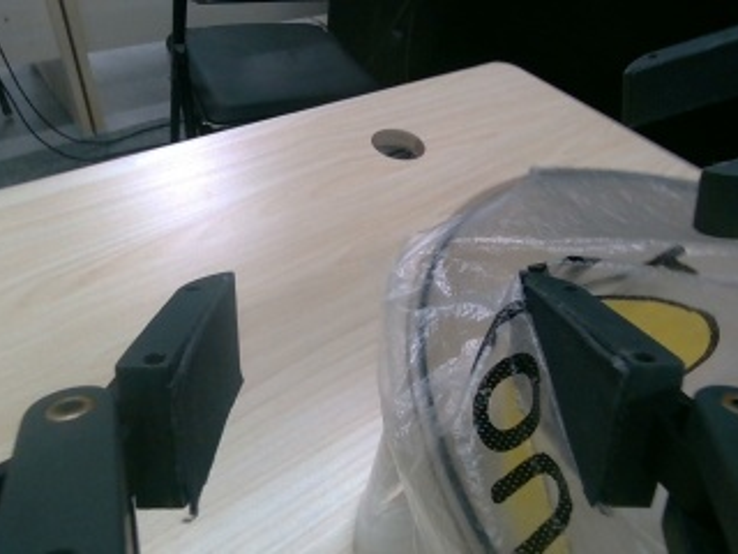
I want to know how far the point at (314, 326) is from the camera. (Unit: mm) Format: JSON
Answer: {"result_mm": 305}
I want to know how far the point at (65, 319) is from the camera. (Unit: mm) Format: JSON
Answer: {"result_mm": 275}
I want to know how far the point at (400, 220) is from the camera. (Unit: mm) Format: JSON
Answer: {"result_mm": 387}
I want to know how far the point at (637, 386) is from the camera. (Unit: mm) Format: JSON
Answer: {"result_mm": 67}
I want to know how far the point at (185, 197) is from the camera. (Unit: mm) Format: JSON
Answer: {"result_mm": 362}
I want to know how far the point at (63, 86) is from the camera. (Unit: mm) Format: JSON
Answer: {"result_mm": 1350}
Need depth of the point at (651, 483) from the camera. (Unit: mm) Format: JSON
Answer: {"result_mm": 72}
